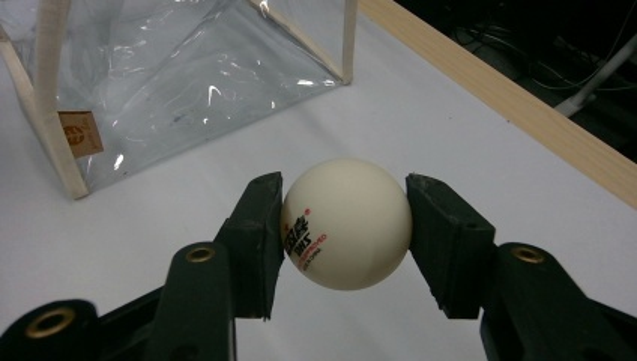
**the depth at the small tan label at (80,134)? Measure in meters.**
Around 0.208 meters.

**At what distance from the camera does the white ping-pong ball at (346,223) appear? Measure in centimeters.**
I'd say 7.3 centimeters.

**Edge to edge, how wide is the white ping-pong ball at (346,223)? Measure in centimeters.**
3.4 centimeters wide.

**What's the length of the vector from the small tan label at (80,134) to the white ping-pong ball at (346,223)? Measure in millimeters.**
It comes to 212 millimeters.

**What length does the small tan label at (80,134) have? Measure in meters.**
0.030 meters.

